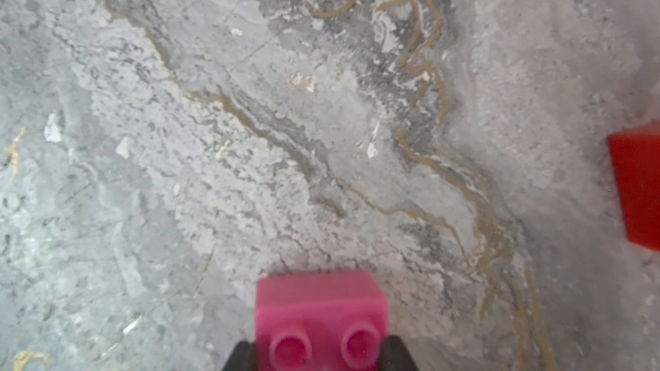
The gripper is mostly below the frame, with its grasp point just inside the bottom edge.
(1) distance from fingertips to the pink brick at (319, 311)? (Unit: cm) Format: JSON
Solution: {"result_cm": 1.2}
